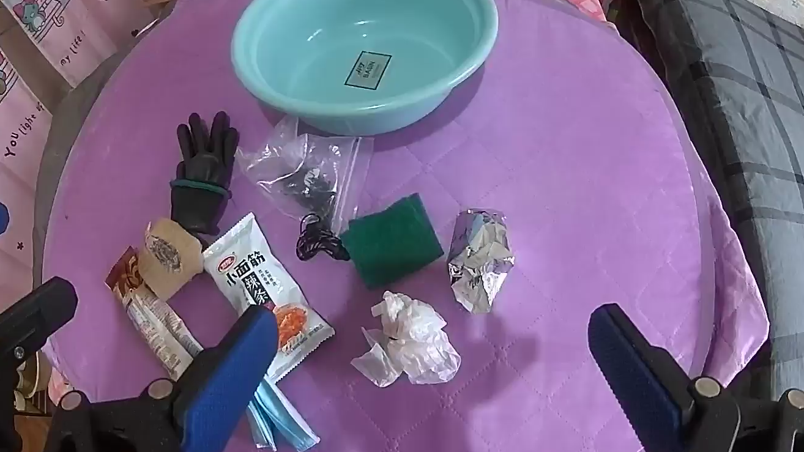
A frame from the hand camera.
Carrying the teal plastic basin @ x=357, y=43 to the foil wrapper means a horizontal move to the right in the frame.
The vertical direction in the picture that takes the green scouring cloth @ x=394, y=242 to the teal plastic basin @ x=357, y=43 is up.
toward the teal plastic basin @ x=357, y=43, the camera-relative depth direction for the foil wrapper: farther
the on-screen vertical direction for getting the teal plastic basin @ x=357, y=43 to the foil wrapper is down
